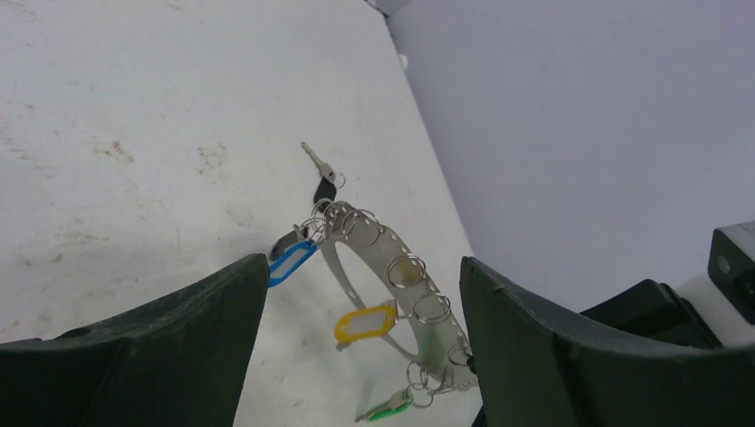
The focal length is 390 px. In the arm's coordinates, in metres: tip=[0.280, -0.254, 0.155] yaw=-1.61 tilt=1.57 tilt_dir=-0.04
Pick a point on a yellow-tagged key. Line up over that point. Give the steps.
Yellow-tagged key: at (370, 322)
Where the gripper would land: (150, 342)
Offset right in the picture ~ 0.087 m
Offset up in the picture ~ 0.021 m
Picture right, in the arm's axes = (cos(yaw), sin(yaw)) = (cos(-1.61), sin(-1.61)) = (-0.039, -0.999)
Picture up, in the arm's axes = (-sin(yaw), cos(yaw)) = (0.999, -0.039)
Move = offset right * picture right + offset up * picture up = 0.087 * (-0.039, -0.999) + 0.021 * (0.999, -0.039) = (0.018, -0.088) m
Goal = tip + move = (0.280, -0.254) + (0.018, -0.088) = (0.298, -0.342) m
Length of the move = sqrt(0.018**2 + (-0.088)**2) = 0.090 m
Lined up already (within 0.02 m)? 0.090 >= 0.02, so no
